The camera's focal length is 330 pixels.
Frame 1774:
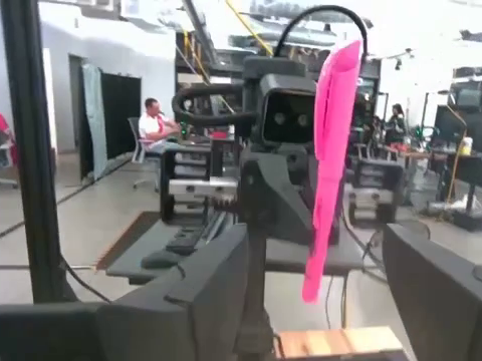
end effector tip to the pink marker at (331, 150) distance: 6 cm.
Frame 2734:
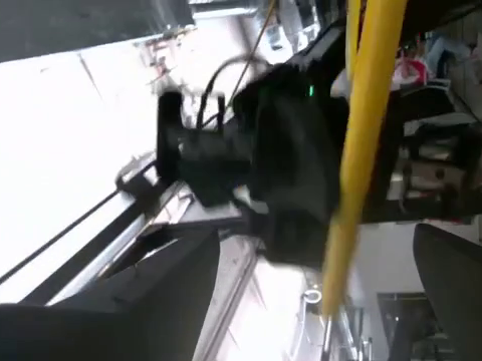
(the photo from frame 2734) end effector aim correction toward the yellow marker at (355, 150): Right 1 cm; up 3 cm.
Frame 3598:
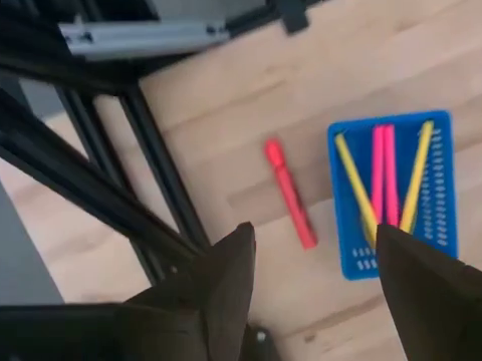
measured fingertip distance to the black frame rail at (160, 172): 27 cm.
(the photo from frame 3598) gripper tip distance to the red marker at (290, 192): 23 cm.
